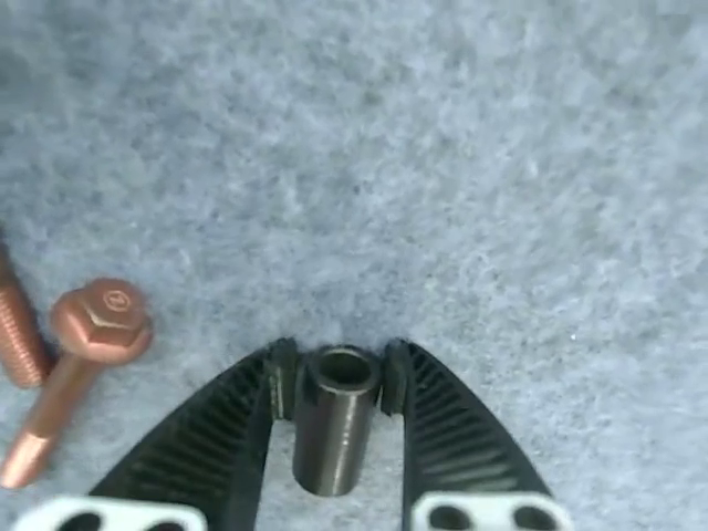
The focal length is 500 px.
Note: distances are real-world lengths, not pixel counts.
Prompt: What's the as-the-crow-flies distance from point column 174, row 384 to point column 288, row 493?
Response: 1.9 in or so.

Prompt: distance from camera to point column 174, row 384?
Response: The depth is 4.8 in.

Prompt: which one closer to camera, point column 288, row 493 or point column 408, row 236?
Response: Should be point column 408, row 236.

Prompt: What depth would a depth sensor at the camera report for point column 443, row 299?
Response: Depth: 4.4 in.

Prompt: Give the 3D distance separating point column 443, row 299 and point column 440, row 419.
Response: Somewhere around 1.1 in.

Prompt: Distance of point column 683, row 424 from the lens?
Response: It's about 5.0 in away.

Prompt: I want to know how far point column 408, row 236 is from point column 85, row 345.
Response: It's about 2.8 in.

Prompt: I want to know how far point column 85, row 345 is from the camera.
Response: The depth is 4.0 in.

